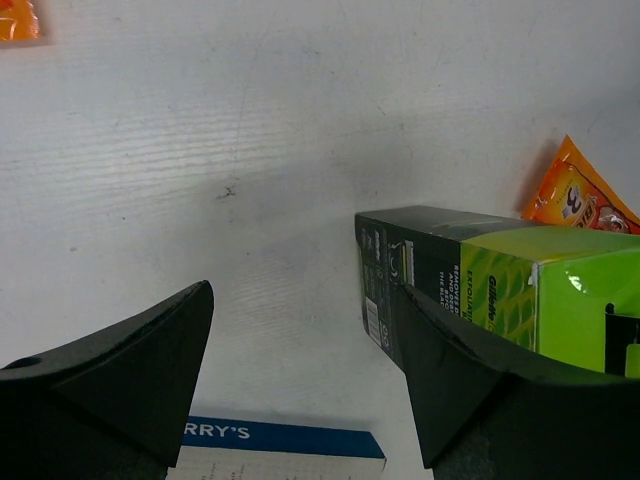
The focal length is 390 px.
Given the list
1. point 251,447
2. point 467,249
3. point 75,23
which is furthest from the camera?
point 251,447

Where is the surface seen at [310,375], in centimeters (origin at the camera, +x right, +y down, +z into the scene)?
(-0.6, 10.4, 31.1)

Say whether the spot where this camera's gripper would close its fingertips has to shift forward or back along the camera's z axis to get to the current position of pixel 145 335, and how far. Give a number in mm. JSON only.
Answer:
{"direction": "back", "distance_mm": 57}

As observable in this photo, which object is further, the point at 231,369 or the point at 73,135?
the point at 231,369

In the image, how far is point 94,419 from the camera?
71 millimetres

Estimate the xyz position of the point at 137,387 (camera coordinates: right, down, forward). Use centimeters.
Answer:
(-4.1, 3.2, 8.8)

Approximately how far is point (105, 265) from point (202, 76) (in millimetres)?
142

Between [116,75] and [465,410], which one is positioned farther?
[116,75]

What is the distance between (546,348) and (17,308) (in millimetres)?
300

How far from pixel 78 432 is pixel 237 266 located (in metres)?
0.22

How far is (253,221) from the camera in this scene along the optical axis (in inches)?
11.07

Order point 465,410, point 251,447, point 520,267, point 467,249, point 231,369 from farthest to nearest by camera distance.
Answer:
point 231,369
point 251,447
point 467,249
point 520,267
point 465,410

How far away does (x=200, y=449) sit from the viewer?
26.3 cm

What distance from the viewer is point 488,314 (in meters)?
0.15

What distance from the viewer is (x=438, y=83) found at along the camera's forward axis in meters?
0.30

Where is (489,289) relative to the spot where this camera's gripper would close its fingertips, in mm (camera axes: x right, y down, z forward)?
(71, 0, 0)

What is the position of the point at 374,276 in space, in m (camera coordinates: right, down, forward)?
(0.039, 0.022, 0.272)

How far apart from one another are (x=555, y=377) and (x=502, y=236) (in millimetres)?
108

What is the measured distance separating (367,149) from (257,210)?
3.66 inches

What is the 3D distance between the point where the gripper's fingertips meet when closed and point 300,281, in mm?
148

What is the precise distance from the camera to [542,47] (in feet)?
1.02

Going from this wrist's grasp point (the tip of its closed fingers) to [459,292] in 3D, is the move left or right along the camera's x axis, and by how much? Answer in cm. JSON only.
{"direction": "right", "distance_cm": 6.7}

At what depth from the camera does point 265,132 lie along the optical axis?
27.3 cm

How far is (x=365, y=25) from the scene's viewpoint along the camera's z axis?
27.7 centimetres

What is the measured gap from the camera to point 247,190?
27.7 cm

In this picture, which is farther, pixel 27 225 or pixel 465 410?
pixel 27 225

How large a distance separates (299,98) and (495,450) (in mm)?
253
